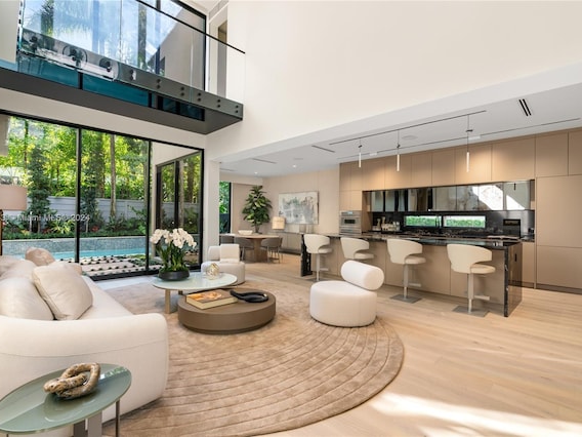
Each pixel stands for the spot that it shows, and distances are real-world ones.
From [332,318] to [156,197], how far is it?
4935mm

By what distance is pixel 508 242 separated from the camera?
4.51m

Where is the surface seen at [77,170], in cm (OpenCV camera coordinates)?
(-386, -86, 528)

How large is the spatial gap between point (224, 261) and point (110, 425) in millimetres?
3857

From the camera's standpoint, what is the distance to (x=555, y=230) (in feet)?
17.8

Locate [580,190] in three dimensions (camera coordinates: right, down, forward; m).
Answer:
(5.03, -0.49, 5.21)

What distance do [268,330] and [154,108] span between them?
4.49m

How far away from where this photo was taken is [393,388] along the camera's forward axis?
230cm

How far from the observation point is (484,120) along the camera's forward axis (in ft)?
15.9

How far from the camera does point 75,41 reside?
4201 millimetres

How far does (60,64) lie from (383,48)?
444cm

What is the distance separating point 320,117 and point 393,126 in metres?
1.19

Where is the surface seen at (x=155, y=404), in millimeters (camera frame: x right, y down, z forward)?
(-924, 1264, 1995)

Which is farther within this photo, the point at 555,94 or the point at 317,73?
the point at 317,73

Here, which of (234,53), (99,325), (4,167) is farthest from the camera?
(234,53)

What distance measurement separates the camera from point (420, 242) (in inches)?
196

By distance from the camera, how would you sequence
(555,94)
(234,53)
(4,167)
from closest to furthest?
(555,94), (4,167), (234,53)

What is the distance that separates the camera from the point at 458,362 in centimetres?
274

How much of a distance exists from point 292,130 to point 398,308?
3.32 m

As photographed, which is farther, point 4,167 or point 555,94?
point 4,167

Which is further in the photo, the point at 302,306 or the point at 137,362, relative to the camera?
the point at 302,306

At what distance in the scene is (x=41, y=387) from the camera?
135 centimetres

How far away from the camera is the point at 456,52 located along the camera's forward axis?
11.2ft
